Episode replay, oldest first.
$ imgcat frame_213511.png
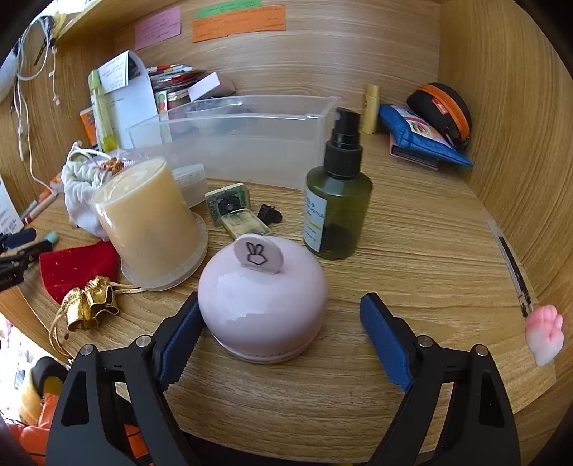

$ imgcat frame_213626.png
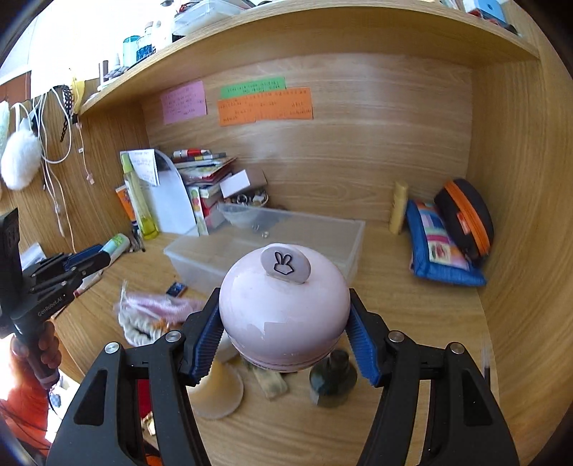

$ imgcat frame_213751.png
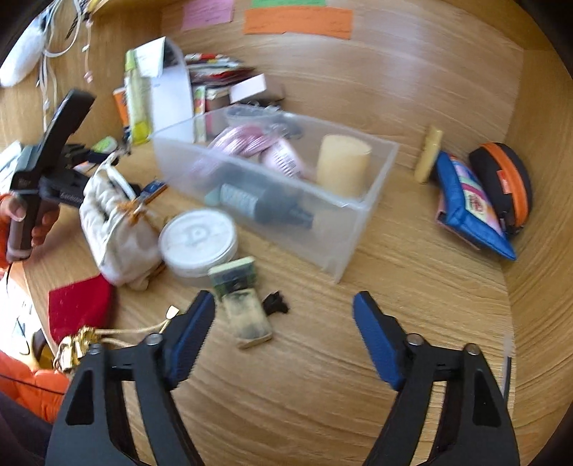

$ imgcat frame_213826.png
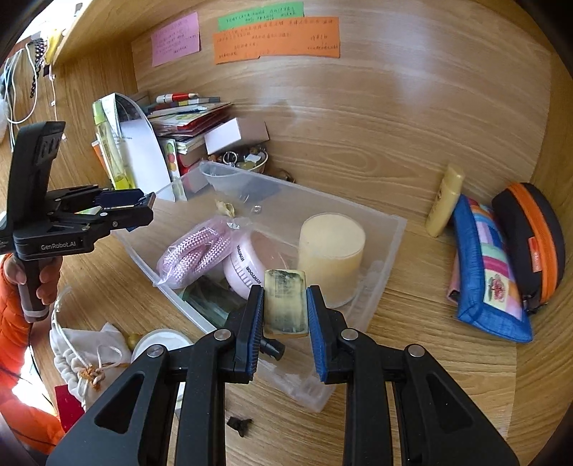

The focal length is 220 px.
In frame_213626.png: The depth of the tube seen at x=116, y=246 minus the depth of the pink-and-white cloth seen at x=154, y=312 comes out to 21.6 cm.
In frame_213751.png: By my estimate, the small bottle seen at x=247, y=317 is 14.1 cm from the camera.
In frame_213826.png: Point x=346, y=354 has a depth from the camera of 6.9 cm.
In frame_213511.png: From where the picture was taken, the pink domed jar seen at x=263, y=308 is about 7.8 cm away.
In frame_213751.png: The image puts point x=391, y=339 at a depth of 6.8 cm.
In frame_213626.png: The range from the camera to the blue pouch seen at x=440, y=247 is 25.8 cm.
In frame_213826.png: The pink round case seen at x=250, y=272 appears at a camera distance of 16.3 cm.
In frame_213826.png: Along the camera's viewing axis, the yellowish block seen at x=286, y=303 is 11.3 cm out.
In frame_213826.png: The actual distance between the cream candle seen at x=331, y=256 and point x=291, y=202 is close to 9.5 cm.
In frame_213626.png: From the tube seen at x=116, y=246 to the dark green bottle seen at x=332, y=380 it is 51.6 cm.
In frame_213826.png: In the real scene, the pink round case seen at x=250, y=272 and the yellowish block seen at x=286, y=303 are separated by 5.6 cm, point to point.
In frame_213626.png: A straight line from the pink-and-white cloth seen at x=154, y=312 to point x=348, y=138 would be 41.2 cm long.
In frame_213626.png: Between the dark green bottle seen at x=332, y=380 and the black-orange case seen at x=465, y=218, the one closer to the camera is the dark green bottle.
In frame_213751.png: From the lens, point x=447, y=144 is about 28.7 cm away.
